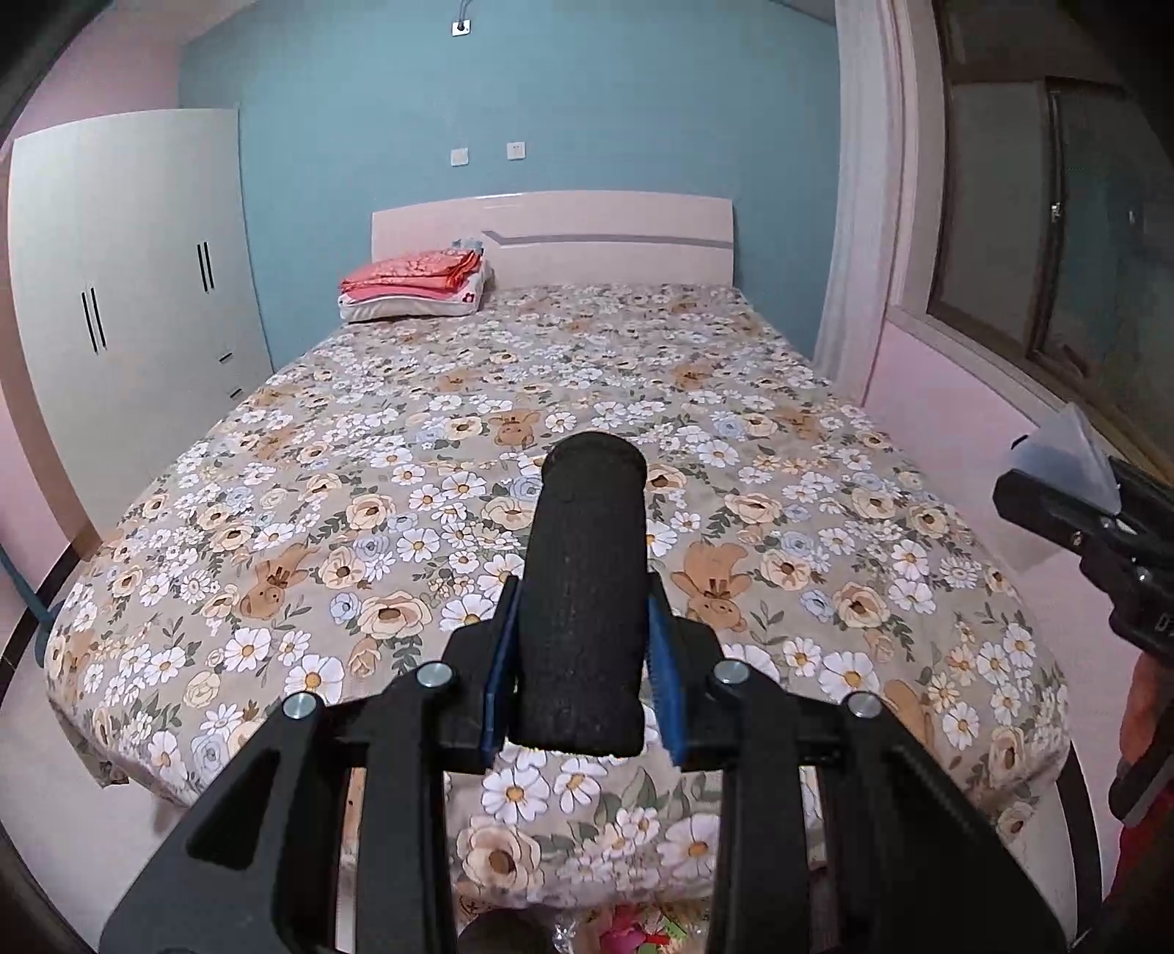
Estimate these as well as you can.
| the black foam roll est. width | 29mm |
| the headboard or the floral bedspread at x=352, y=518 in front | the floral bedspread |
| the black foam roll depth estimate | 100mm |
